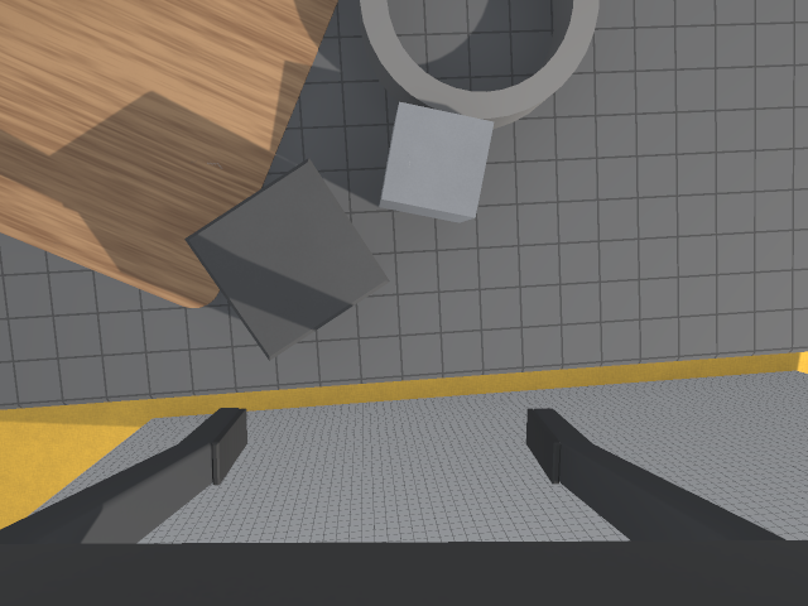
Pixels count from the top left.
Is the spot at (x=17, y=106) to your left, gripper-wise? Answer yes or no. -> yes
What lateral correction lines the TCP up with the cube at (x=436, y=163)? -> right 1.9cm
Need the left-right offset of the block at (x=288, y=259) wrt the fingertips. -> left 3.5cm
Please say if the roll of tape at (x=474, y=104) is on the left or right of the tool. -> right
